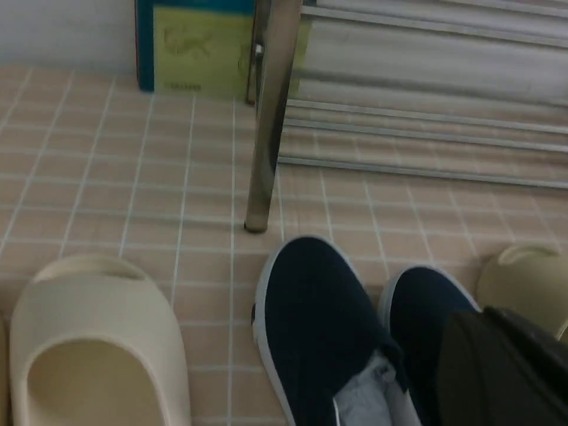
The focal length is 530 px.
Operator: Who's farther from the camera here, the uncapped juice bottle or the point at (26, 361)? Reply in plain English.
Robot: I can't answer that: there isn't an uncapped juice bottle in the photo.
Operator: Check whether the camera can see a rack leg. Reply YES or NO.
Robot: YES
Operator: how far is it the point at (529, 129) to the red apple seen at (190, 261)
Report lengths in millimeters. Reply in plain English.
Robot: I can't spot any red apple.
